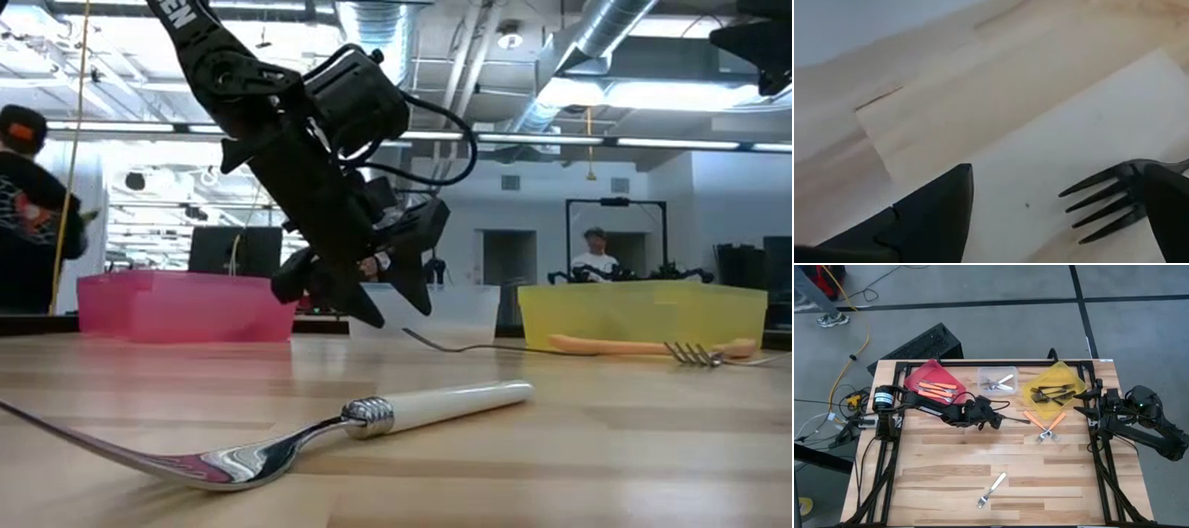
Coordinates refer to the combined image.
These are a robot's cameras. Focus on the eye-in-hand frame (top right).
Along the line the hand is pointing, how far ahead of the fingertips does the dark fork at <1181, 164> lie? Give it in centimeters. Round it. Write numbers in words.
four centimetres

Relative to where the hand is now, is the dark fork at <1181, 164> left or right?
right

